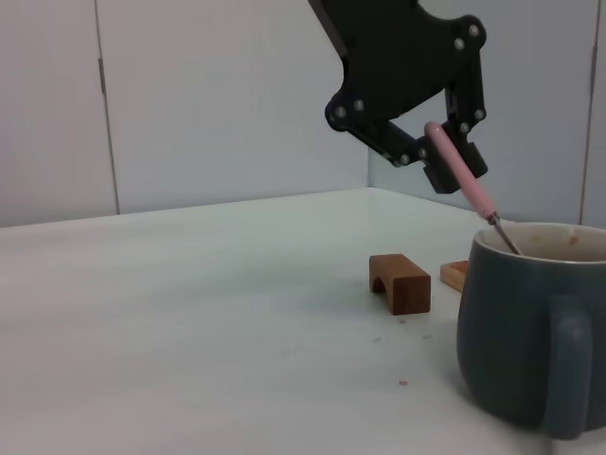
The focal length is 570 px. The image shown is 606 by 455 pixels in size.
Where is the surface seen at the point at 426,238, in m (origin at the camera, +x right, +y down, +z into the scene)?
(0.134, 0.011, 0.657)

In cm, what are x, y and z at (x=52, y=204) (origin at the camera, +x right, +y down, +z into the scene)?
(-35.0, -3.3, 78.8)

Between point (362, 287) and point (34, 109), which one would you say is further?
point (34, 109)

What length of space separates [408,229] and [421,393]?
0.39m

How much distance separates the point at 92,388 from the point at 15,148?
0.53 meters

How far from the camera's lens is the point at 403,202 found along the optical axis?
86.1 centimetres

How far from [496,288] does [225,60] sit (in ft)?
2.13

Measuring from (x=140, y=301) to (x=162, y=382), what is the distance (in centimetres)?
14.3

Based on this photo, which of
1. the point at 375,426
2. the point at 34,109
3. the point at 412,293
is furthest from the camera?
the point at 34,109

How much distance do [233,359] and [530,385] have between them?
0.586 ft

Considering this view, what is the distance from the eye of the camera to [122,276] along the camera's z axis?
534 mm

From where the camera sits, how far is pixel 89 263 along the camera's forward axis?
573 millimetres

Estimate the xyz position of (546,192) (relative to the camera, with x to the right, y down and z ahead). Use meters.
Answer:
(0.280, -0.042, 0.681)

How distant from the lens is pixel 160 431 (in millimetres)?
290

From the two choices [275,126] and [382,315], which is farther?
[275,126]

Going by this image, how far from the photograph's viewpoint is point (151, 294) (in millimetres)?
487

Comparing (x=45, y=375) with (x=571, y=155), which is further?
(x=571, y=155)

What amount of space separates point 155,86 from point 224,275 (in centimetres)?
38.5

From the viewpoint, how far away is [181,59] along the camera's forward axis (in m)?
0.81

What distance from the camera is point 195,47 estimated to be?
810mm

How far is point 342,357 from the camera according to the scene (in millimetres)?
365

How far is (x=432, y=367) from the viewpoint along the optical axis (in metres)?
0.35

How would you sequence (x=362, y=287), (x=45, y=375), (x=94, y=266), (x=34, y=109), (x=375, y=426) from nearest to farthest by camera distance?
1. (x=375, y=426)
2. (x=45, y=375)
3. (x=362, y=287)
4. (x=94, y=266)
5. (x=34, y=109)
